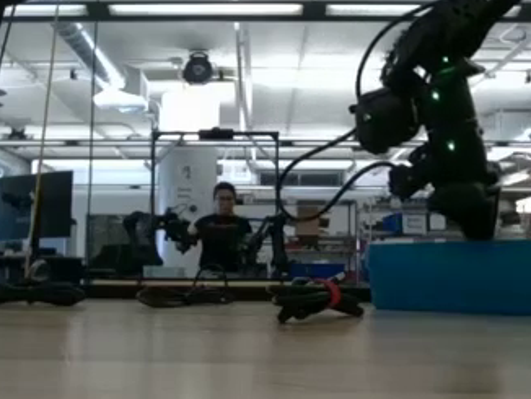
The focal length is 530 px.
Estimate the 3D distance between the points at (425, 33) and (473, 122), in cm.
11.1
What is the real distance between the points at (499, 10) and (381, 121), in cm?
16.8
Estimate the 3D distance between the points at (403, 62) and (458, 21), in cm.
6.9
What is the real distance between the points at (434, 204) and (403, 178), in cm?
7.0
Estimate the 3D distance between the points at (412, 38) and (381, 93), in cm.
7.7
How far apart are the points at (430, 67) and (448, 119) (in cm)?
7.7
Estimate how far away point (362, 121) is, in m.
0.64
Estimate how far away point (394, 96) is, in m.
0.62
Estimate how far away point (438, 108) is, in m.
0.58
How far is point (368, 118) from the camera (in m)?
0.64
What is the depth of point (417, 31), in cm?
59.0
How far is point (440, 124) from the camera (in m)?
0.59
